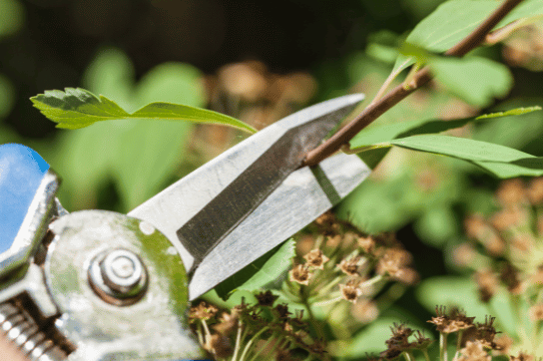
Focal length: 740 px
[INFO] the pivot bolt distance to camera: 14.8 cm
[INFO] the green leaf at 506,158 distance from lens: 14.7 cm
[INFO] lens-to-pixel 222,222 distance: 16.2 cm
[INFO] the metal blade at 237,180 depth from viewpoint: 16.2 cm
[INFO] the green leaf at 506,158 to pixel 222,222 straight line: 6.1 cm
